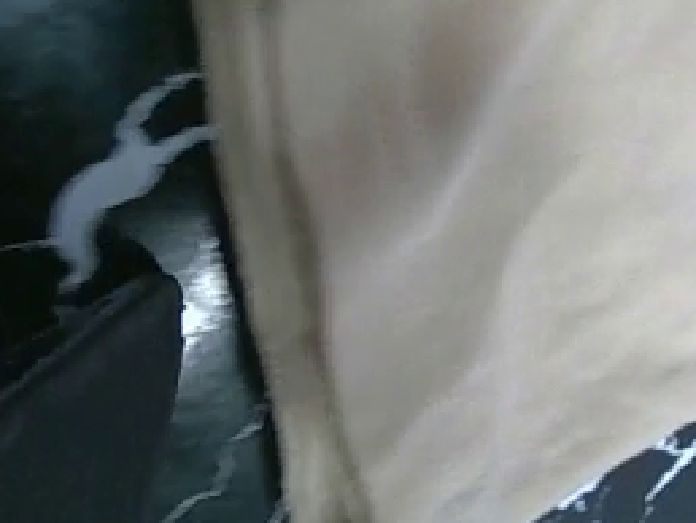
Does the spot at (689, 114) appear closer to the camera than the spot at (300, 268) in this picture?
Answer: no
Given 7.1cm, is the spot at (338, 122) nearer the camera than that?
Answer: no
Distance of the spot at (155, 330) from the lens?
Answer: 14.7cm
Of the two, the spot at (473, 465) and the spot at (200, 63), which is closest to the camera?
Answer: the spot at (200, 63)
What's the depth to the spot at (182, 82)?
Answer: 14.6cm
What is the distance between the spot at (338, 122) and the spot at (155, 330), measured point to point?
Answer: 3.7cm
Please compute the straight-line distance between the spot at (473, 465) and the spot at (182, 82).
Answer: 8.3cm
